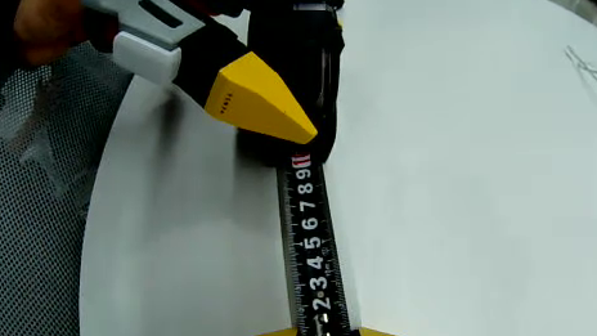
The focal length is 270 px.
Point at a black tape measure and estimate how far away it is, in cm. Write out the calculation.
Pixel: (309, 246)
Edge pixels: (286, 257), (336, 249)
Size in the image = sqrt((336 - 286)**2 + (257 - 249)**2) = 51 px
Actual size ~ 2.2 cm
Depth = focal length * actual size / size in the image = 270 * 2.2 / 51 = 11.6 cm
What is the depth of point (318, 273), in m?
0.12
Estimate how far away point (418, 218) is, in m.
0.14
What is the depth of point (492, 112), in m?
0.17
